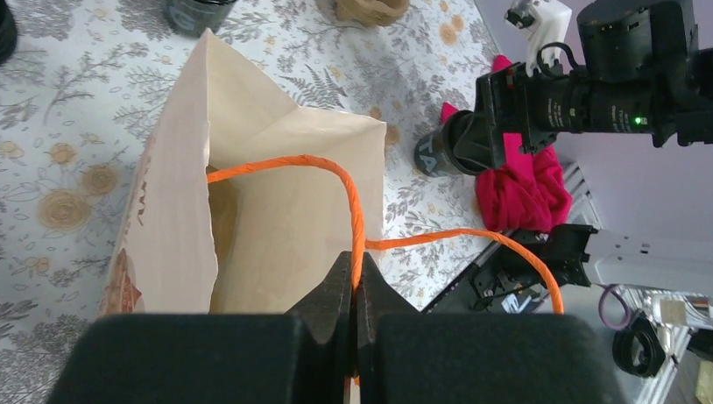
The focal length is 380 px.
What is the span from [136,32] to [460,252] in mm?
521

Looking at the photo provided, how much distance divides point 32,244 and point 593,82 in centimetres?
53.3

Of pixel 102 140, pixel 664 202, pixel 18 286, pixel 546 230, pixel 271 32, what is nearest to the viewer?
pixel 18 286

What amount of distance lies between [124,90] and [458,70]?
512mm

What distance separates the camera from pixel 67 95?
14.76 inches

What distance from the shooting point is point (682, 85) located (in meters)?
0.28

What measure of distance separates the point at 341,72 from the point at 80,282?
0.40m

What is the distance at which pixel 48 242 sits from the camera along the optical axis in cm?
35.0

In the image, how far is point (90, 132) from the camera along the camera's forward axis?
37.9 cm

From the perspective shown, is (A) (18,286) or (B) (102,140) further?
(B) (102,140)

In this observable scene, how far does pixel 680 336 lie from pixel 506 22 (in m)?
0.88

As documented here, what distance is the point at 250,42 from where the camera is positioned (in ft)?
1.57

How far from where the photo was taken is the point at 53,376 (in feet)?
1.11

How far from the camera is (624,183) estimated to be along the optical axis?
0.75m

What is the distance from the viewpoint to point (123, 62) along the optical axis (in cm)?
40.4

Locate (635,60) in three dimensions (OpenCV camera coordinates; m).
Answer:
(0.220, -0.111, 0.292)

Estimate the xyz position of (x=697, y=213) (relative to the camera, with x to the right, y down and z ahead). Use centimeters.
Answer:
(63.5, 2.1, 68.3)

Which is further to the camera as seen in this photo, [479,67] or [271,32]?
[479,67]

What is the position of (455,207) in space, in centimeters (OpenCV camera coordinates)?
(16.2, 0.9, 61.1)

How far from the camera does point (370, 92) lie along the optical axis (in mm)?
559

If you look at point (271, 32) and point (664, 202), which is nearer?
point (271, 32)

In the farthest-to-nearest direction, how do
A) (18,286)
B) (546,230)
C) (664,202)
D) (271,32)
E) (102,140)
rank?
1. (664,202)
2. (546,230)
3. (271,32)
4. (102,140)
5. (18,286)

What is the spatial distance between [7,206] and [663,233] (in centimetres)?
102.0
